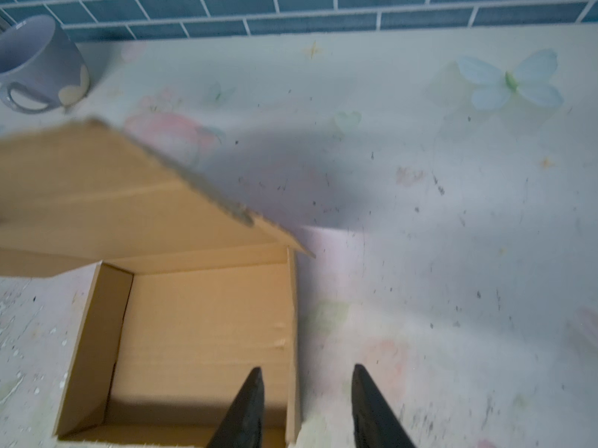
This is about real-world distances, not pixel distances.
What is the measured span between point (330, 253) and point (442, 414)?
157 millimetres

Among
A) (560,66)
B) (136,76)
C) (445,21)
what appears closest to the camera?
(560,66)

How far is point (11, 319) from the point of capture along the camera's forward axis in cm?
31.5

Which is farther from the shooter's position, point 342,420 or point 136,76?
point 136,76

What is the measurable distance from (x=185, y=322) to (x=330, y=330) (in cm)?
15.4

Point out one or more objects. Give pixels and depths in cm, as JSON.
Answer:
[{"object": "lilac mug", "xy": [36, 65], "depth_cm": 38.0}]

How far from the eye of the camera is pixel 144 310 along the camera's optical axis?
28.1 centimetres

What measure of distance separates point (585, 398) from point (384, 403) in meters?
0.239

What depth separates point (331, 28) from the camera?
1.373ft

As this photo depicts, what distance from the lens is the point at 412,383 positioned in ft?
0.683

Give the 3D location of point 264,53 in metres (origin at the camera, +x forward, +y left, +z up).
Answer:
(0.403, 0.053, 0.246)

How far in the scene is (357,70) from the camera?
13.90 inches

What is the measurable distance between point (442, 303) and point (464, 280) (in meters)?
0.030

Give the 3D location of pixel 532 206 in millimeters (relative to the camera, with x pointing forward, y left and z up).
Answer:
(243, -228, 16)

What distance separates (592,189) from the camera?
9.34 inches

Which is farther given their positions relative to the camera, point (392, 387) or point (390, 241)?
point (390, 241)

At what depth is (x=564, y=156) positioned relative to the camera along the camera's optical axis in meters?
0.254

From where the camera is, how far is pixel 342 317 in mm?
239
